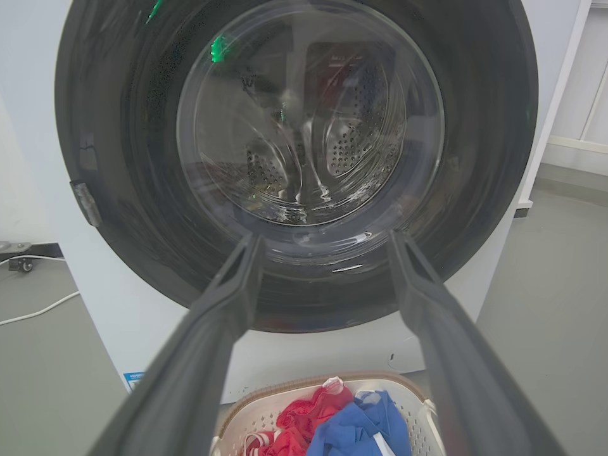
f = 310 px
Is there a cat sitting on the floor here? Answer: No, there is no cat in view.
what is distance between the spot at (128,190) and the point at (324,201) Answer: ~236 millimetres.
What's the depth to the point at (346,386)? Answer: ~477 millimetres.
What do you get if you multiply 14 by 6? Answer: 84
depth check: the point at (324,201) beyond the spot at (128,190)? Answer: Yes.
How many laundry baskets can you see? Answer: Just one
Which sits closer to the camera, the point at (90,413) or the point at (396,388), in this frame? Answer: The point at (396,388).
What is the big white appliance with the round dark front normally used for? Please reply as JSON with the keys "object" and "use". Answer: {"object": "washing machine", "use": "washing clothes and other laundry"}
